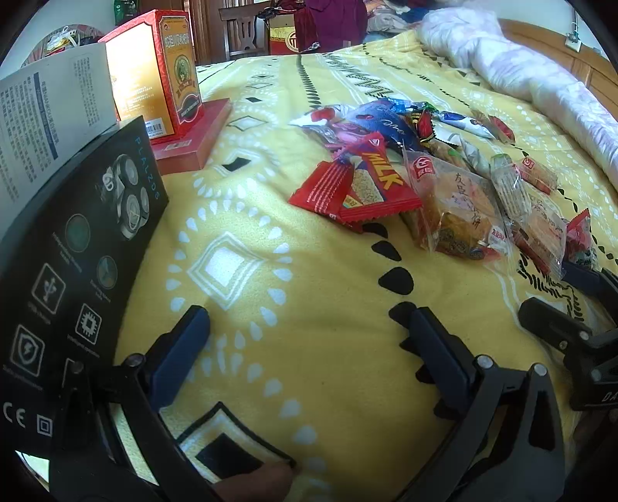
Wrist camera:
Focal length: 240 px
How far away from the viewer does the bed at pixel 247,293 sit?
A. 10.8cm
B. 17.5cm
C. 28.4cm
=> A. 10.8cm
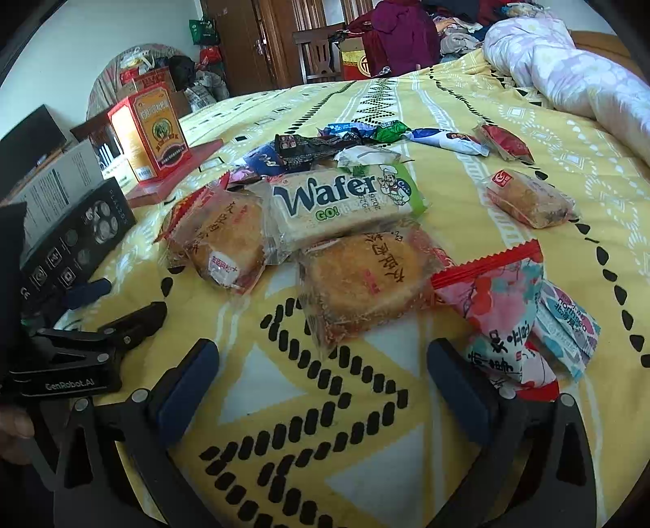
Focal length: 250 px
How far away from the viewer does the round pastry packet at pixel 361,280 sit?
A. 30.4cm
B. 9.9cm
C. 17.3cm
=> B. 9.9cm
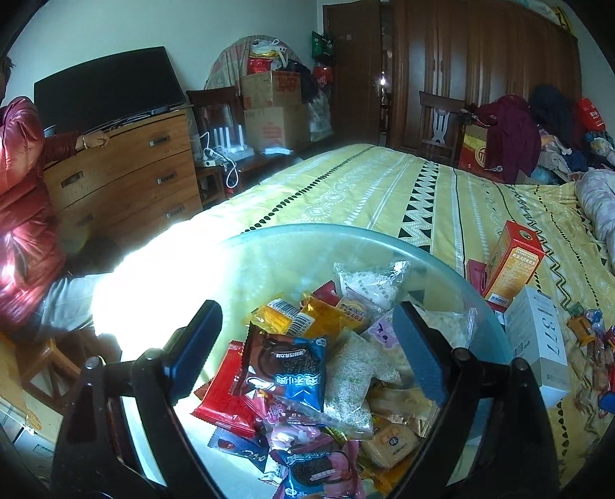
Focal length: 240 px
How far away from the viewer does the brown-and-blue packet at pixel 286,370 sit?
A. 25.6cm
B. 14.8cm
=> B. 14.8cm
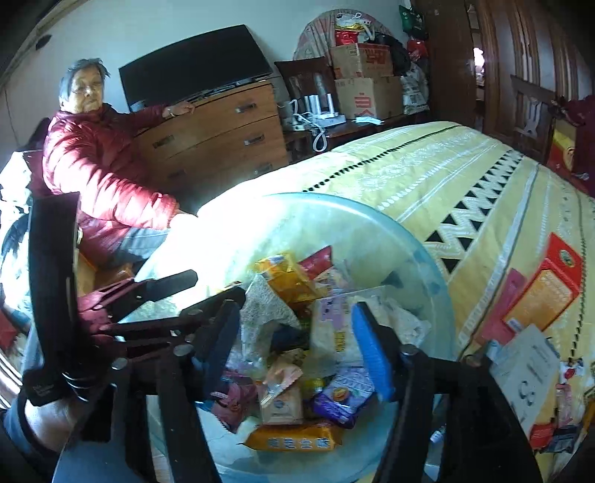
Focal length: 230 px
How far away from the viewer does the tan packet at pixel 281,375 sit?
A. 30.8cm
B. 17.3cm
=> B. 17.3cm
